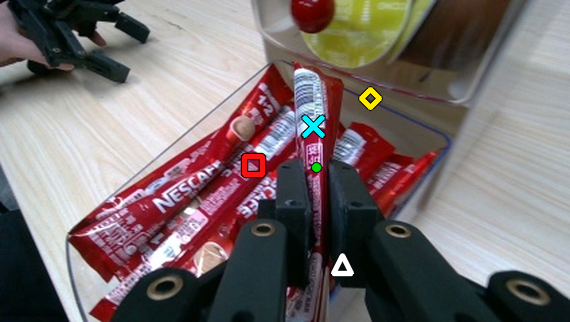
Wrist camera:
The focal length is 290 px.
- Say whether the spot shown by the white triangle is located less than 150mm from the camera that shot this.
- Yes
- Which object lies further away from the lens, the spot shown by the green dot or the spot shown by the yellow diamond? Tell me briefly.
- Farther: the spot shown by the yellow diamond
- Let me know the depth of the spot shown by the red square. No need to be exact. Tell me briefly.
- Roughly 158mm from the viewpoint.
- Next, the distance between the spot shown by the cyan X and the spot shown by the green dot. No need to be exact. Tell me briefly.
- Somewhere around 17mm.
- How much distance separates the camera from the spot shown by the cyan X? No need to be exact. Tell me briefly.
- Around 105mm.
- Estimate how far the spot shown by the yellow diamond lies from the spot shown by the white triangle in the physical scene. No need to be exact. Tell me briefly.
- Approximately 103mm.
